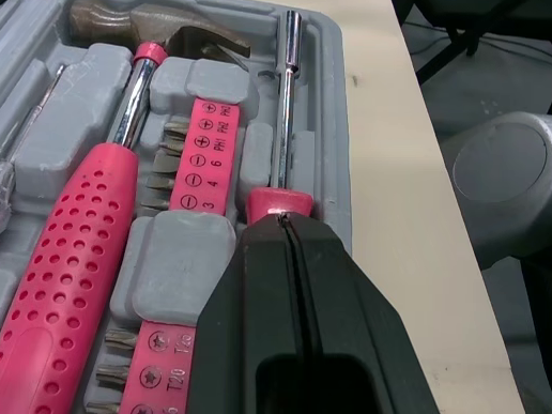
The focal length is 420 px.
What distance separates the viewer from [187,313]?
0.095 meters

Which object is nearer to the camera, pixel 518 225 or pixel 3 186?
pixel 3 186

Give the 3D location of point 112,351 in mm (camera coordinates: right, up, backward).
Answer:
(-38, -33, -96)

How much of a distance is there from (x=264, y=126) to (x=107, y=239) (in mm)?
61

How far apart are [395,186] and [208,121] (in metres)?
0.068

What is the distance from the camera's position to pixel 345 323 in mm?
62

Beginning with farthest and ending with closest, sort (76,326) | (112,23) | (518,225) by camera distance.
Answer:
(518,225) → (112,23) → (76,326)

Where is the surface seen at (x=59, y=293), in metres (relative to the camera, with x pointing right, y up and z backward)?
(-0.050, -0.020, -0.094)

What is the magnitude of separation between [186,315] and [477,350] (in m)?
0.082

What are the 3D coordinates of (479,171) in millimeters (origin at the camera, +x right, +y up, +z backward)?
(131, 23, -279)

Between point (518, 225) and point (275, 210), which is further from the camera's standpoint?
point (518, 225)

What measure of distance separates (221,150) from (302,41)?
0.074 metres

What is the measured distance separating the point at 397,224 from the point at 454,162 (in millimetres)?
178

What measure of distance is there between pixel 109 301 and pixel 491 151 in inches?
10.17

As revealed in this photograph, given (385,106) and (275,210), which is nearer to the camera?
(275,210)

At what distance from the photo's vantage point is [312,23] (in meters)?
0.173

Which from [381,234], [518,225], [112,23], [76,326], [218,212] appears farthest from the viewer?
[518,225]

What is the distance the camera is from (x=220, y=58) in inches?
6.43

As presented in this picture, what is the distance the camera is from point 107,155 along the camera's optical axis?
11.8cm

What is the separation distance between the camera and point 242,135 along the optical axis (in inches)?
5.47

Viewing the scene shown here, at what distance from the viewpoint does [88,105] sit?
13.2 cm

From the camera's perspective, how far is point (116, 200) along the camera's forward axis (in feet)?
0.365

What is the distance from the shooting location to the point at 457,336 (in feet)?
0.400
